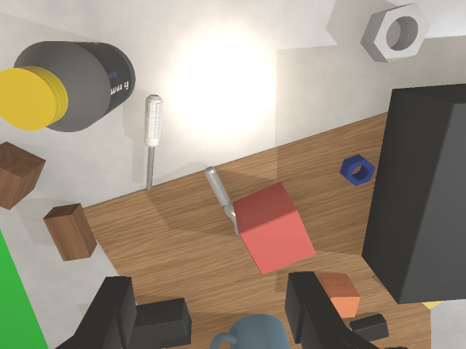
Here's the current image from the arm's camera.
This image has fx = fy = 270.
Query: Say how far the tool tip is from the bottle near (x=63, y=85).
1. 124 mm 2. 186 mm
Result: 1
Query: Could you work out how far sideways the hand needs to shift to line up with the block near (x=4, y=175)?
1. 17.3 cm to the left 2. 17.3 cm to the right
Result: 1
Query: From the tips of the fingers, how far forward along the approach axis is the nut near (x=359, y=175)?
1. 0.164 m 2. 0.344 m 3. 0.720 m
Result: 1
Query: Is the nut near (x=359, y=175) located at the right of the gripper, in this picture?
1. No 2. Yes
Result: 2
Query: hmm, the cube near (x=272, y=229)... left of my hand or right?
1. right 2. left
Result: 1
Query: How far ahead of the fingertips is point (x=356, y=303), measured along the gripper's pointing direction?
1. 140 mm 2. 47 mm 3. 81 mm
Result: 1
